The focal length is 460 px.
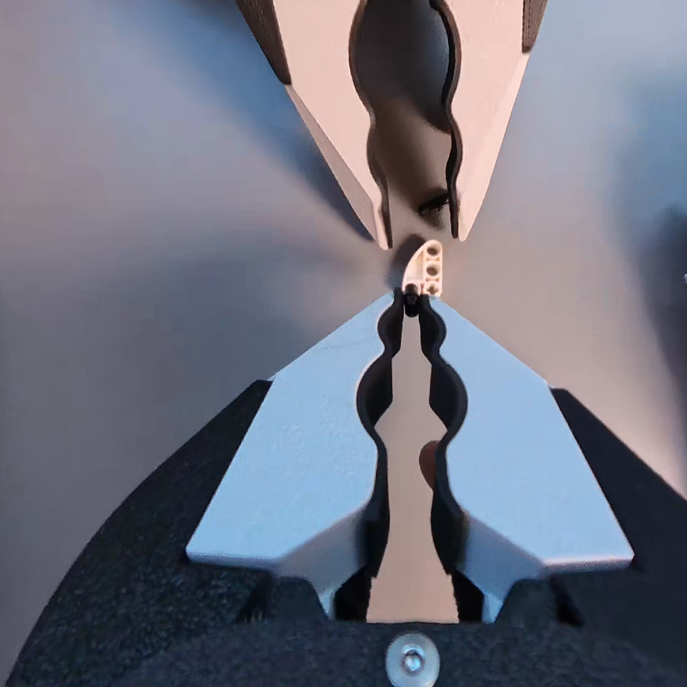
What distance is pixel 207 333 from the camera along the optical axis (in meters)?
0.193

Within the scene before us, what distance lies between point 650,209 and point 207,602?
0.665 ft

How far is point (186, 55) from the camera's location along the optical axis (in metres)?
0.203

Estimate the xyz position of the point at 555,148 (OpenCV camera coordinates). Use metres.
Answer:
(0.090, -0.082, 0.180)

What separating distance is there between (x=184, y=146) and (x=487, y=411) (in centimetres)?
17.3

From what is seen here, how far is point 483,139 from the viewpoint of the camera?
0.140 metres

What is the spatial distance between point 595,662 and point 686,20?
24.9cm

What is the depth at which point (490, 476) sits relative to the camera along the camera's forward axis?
7.3 cm

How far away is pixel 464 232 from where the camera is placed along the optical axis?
168 mm

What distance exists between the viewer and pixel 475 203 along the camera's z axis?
0.521 feet

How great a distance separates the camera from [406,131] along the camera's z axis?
0.188 metres

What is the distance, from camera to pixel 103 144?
204mm

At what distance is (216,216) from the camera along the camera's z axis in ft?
0.644

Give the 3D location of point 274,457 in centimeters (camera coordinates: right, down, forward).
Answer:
(-1.1, 1.9, 8.2)

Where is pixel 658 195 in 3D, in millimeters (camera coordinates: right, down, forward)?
(132, -62, 172)
